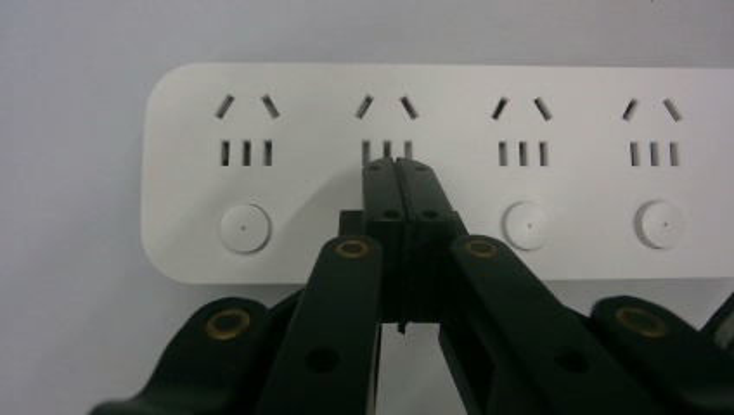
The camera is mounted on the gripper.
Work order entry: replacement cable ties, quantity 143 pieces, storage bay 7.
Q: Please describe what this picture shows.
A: A black robotic gripper with its fingers together is positioned in front of a white power strip with several sockets and round buttons, set against a plain pale surface.
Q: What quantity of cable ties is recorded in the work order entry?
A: 143 pieces
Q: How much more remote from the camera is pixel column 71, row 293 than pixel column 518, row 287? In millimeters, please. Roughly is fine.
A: 72
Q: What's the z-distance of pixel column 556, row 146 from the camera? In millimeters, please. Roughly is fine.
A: 117
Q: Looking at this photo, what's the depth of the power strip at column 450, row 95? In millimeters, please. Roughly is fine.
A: 117
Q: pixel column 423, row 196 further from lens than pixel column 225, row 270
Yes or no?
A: No.
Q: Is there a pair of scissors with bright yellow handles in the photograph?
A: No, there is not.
